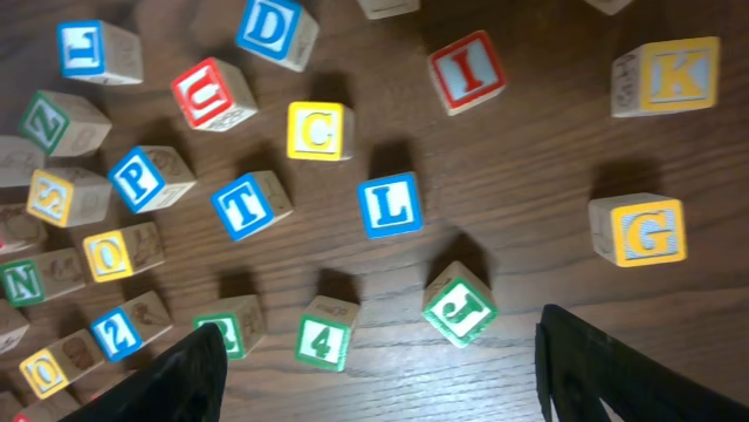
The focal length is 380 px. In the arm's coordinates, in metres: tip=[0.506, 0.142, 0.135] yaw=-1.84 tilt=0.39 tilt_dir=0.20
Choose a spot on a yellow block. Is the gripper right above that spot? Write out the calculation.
Yellow block: at (648, 223)
Going straight down, the gripper lands at: (414, 248)
Gap right in the image ~ 0.114 m
Gap up in the image ~ 0.022 m
Image right, in the arm's axes = (cos(yaw), sin(yaw)) = (cos(-1.84), sin(-1.84)) = (-0.266, -0.964)
Image up, in the arm's axes = (-sin(yaw), cos(yaw)) = (0.964, -0.266)
Move = gap right * image right + gap up * image up = 0.114 * (-0.266, -0.964) + 0.022 * (0.964, -0.266) = (-0.009, -0.116) m
New position = tip + move = (0.506, 0.142) + (-0.009, -0.116) = (0.497, 0.026) m
Length of the move = sqrt((-0.009)**2 + (-0.116)**2) = 0.116 m
Lined up (within 0.02 m)? 0.116 >= 0.02, so no
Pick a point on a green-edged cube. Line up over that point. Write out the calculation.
Green-edged cube: at (331, 314)
Going straight down, the gripper lands at: (414, 248)
Gap right in the image ~ -0.045 m
Gap up in the image ~ -0.038 m
Image right, in the arm's axes = (cos(yaw), sin(yaw)) = (cos(-1.84), sin(-1.84)) = (-0.266, -0.964)
Image up, in the arm's axes = (-sin(yaw), cos(yaw)) = (0.964, -0.266)
Move = gap right * image right + gap up * image up = -0.045 * (-0.266, -0.964) + (-0.038) * (0.964, -0.266) = (-0.025, 0.053) m
New position = tip + move = (0.506, 0.142) + (-0.025, 0.053) = (0.481, 0.195) m
Length of the move = sqrt((-0.025)**2 + 0.053**2) = 0.059 m
Lined up before moving (within 0.02 m)? 0.059 >= 0.02, so no
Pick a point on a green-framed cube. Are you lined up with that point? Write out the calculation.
Green-framed cube: at (232, 312)
Going straight down, the gripper lands at: (414, 248)
Gap right in the image ~ -0.106 m
Gap up in the image ~ -0.038 m
Image right, in the arm's axes = (cos(yaw), sin(yaw)) = (cos(-1.84), sin(-1.84)) = (-0.266, -0.964)
Image up, in the arm's axes = (-sin(yaw), cos(yaw)) = (0.964, -0.266)
Move = gap right * image right + gap up * image up = -0.106 * (-0.266, -0.964) + (-0.038) * (0.964, -0.266) = (-0.008, 0.112) m
New position = tip + move = (0.506, 0.142) + (-0.008, 0.112) = (0.498, 0.254) m
Length of the move = sqrt((-0.008)**2 + 0.112**2) = 0.112 m
Lined up (within 0.02 m)? 0.112 >= 0.02, so no
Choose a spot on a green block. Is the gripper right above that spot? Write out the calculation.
Green block: at (19, 273)
Going straight down, the gripper lands at: (414, 248)
Gap right in the image ~ -0.258 m
Gap up in the image ~ -0.023 m
Image right, in the arm's axes = (cos(yaw), sin(yaw)) = (cos(-1.84), sin(-1.84)) = (-0.266, -0.964)
Image up, in the arm's axes = (-sin(yaw), cos(yaw)) = (0.964, -0.266)
Move = gap right * image right + gap up * image up = -0.258 * (-0.266, -0.964) + (-0.023) * (0.964, -0.266) = (0.046, 0.255) m
New position = tip + move = (0.506, 0.142) + (0.046, 0.255) = (0.552, 0.397) m
Length of the move = sqrt(0.046**2 + 0.255**2) = 0.259 m
Lined up (within 0.02 m)? 0.259 >= 0.02, so no
